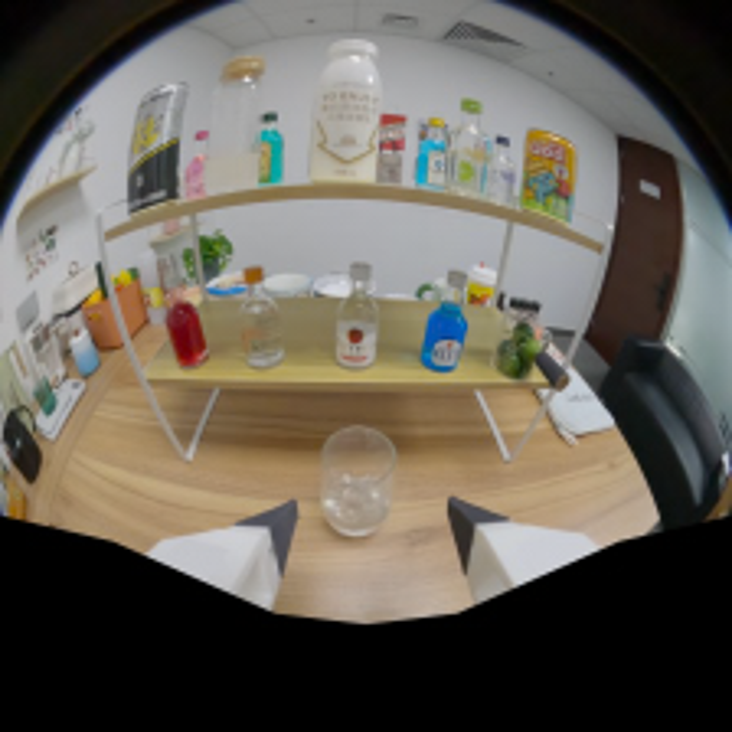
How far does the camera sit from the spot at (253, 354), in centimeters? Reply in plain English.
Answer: From the viewpoint of this photo, the spot at (253, 354) is 25.8cm away.
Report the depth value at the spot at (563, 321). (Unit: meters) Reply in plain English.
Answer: The spot at (563, 321) has a depth from the camera of 2.370m.
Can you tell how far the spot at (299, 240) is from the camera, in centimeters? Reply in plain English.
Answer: From where the picture was taken, the spot at (299, 240) is about 184.4cm away.
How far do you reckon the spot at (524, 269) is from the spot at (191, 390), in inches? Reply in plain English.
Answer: In the real scene, the spot at (524, 269) and the spot at (191, 390) are separated by 96.9in, point to point.
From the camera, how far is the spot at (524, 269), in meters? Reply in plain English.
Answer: Seen from the camera, the spot at (524, 269) lies at a depth of 2.047m.
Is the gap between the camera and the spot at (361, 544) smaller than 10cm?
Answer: no
